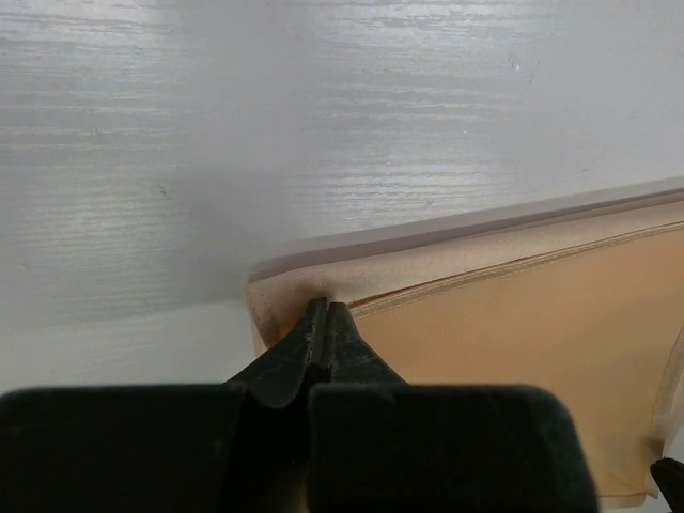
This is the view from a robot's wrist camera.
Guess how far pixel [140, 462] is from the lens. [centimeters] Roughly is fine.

Approximately 3 cm.

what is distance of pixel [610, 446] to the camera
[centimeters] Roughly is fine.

Depth: 27 cm.

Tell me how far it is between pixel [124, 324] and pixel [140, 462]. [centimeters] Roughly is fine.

Best guess: 14 cm.

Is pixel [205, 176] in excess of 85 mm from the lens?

Yes.

